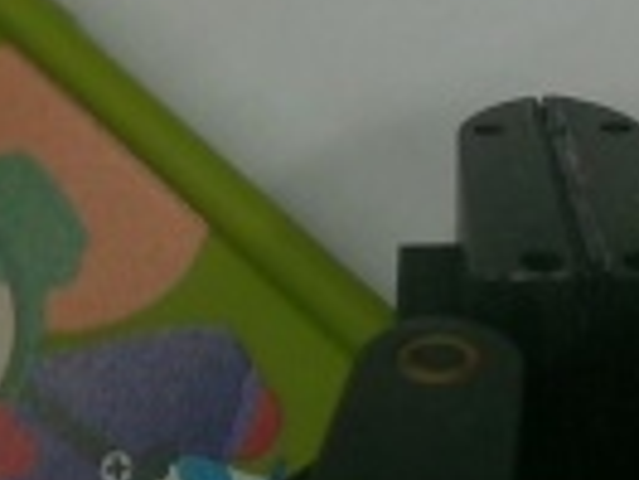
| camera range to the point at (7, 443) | 11.7 centimetres |
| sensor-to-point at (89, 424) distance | 11.7 centimetres |
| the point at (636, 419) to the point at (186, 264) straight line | 5.9 centimetres |
